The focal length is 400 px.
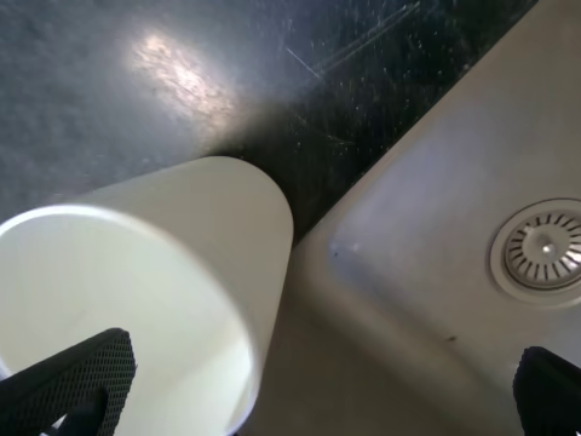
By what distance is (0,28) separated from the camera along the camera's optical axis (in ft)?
0.543

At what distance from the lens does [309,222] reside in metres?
0.172

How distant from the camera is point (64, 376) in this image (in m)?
0.078

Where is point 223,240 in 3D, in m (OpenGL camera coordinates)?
(-0.016, -0.006, -0.100)

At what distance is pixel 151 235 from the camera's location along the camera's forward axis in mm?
86

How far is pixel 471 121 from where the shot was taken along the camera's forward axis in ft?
0.493

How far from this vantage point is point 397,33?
0.136 m

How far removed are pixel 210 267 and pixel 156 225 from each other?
0.014 m

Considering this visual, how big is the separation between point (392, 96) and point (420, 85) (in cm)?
1.1

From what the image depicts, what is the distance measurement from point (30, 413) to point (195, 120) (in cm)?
12.0

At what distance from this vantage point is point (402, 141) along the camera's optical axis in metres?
0.154

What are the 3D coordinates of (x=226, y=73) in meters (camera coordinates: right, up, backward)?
(-0.024, 0.055, -0.154)

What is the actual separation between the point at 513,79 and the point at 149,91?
0.141 meters

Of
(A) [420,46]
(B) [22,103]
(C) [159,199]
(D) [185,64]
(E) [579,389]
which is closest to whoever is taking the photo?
(E) [579,389]

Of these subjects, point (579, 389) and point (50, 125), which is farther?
point (50, 125)

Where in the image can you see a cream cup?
[145,302]

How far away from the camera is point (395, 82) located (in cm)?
14.3

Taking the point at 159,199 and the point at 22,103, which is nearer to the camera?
the point at 159,199
